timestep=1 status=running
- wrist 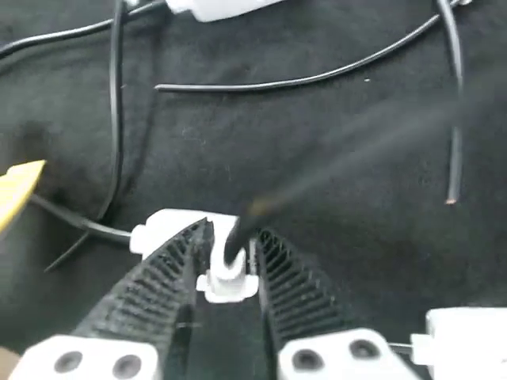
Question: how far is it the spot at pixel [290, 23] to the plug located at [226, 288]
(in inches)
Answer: 4.3 inches

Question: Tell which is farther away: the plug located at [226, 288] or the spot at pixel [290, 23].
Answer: the spot at pixel [290, 23]

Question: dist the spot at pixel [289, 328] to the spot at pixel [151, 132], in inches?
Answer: 4.3 inches

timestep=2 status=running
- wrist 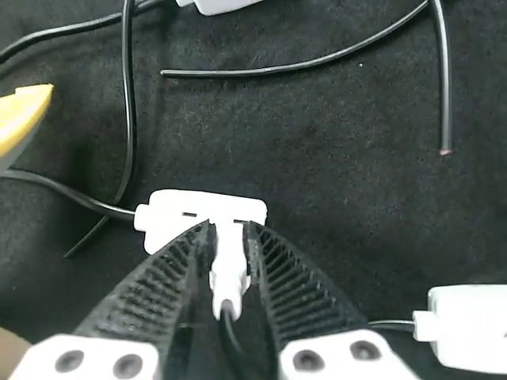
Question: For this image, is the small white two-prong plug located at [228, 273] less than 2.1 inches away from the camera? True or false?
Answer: false

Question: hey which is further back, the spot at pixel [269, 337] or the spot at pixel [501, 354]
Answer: the spot at pixel [501, 354]

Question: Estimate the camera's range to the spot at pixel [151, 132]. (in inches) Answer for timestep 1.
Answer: 6.3 inches

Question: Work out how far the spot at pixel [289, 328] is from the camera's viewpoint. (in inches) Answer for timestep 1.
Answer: 3.3 inches

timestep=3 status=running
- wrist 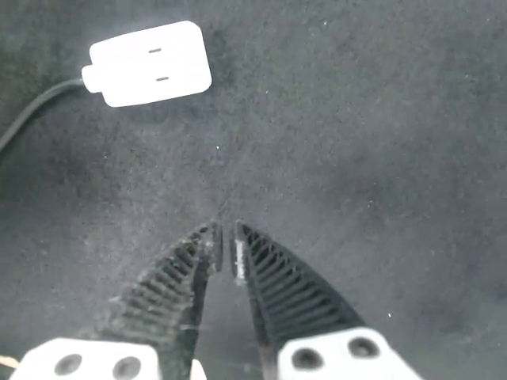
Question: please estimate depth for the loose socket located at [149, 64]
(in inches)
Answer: 6.3 inches

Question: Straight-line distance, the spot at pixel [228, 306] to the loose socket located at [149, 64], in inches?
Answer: 5.7 inches

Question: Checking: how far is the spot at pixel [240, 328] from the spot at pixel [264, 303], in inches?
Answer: 5.7 inches

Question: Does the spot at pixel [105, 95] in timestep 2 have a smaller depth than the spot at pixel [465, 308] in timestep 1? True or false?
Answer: false

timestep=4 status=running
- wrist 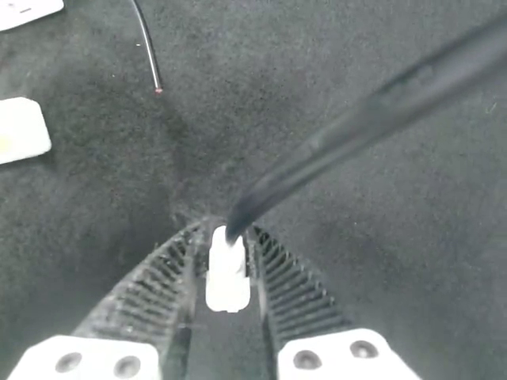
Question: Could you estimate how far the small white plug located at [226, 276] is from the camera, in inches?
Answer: 4.7 inches

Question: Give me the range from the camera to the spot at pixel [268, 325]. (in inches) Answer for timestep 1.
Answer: 3.5 inches

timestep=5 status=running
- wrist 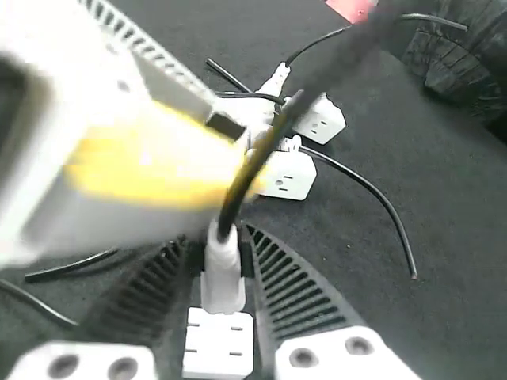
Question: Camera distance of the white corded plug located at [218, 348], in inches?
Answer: 7.2 inches

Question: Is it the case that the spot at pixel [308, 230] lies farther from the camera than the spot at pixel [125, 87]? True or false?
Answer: true

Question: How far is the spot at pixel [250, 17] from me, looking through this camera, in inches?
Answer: 17.5 inches

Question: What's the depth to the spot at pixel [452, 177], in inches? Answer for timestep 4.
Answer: 9.1 inches

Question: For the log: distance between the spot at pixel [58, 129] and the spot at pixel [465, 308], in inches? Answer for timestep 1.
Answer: 7.6 inches

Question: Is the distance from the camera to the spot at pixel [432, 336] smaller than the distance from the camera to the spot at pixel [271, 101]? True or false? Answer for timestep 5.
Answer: true

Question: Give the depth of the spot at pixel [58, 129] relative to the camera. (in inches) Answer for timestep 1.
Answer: 6.5 inches

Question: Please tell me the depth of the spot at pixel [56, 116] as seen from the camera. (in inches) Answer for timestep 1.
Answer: 6.5 inches

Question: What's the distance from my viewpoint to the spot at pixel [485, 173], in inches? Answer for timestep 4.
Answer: 9.2 inches

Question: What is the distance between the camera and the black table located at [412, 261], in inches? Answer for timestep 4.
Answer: 8.8 inches

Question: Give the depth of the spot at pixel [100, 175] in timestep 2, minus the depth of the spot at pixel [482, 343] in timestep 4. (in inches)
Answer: -2.1 inches

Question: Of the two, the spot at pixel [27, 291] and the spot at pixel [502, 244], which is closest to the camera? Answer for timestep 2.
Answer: the spot at pixel [502, 244]

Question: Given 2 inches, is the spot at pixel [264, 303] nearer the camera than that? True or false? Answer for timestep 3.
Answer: false

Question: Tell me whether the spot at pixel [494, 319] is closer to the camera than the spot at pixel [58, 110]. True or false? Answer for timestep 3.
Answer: false

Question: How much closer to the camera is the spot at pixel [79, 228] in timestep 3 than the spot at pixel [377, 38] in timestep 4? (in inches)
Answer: 1.3 inches

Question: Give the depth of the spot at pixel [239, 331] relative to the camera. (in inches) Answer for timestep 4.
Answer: 8.3 inches

